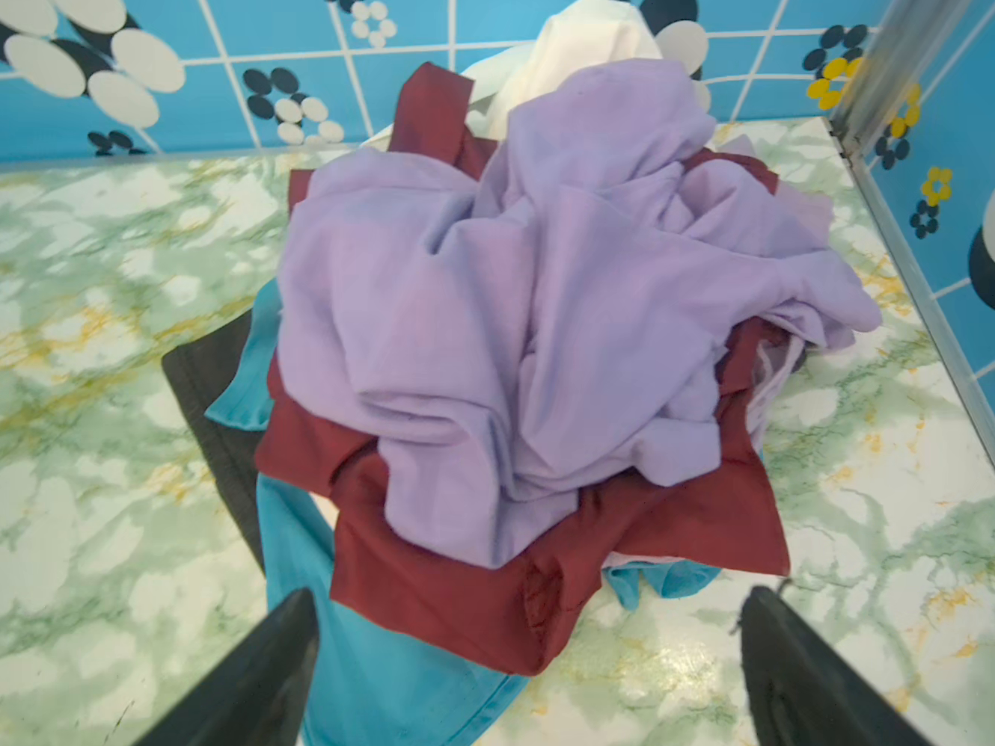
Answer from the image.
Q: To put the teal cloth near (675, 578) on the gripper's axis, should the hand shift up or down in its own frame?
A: Down.
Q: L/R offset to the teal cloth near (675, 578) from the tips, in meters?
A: 0.092 m to the right.
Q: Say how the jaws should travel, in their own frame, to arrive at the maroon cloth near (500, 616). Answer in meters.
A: 0.010 m to the left, then 0.129 m down, then 0.089 m forward.
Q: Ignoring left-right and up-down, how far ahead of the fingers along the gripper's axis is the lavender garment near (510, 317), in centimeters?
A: About 12.6 cm.
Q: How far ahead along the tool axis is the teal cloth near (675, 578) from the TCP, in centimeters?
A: About 14.2 cm.
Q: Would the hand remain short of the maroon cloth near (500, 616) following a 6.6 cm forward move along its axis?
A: Yes.
